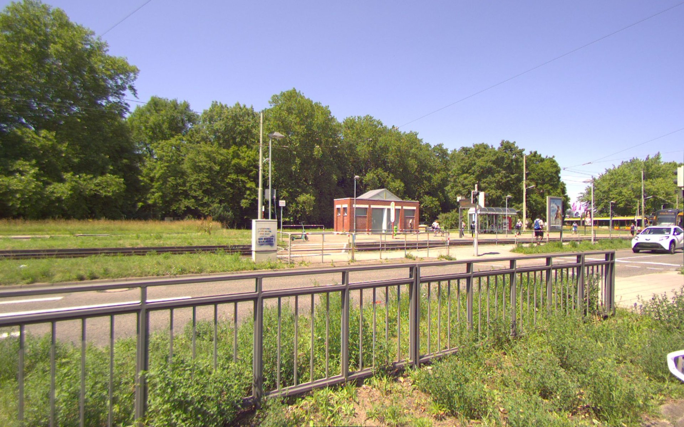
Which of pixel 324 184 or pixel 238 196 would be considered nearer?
pixel 238 196

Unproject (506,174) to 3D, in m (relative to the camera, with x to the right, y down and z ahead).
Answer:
(27.67, -6.89, 60.16)

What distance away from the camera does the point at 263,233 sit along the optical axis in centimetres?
1142

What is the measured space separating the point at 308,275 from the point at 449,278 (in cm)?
380

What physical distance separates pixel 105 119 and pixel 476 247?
44881mm

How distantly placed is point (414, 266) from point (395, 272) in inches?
70.8

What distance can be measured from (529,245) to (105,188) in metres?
39.2

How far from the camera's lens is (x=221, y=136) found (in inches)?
2278

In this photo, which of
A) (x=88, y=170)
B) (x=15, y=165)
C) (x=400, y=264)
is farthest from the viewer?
(x=88, y=170)

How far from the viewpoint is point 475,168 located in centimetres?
6062

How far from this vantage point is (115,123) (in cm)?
4191

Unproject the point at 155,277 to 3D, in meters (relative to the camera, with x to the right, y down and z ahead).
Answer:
(-5.00, 1.57, 9.28)

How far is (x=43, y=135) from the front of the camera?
34.3m

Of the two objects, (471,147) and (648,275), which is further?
(471,147)

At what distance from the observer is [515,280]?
586cm

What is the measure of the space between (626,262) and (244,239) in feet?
58.2

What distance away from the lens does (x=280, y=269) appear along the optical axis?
10986 mm

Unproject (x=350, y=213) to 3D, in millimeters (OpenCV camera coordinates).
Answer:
(546, -211, 32683)

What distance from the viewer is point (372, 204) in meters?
33.9

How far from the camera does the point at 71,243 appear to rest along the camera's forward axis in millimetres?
15923

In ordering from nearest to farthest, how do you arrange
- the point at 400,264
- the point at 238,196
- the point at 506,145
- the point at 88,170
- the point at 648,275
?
the point at 648,275 < the point at 400,264 < the point at 88,170 < the point at 238,196 < the point at 506,145

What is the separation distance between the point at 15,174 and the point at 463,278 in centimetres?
3874

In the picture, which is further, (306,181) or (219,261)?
(306,181)
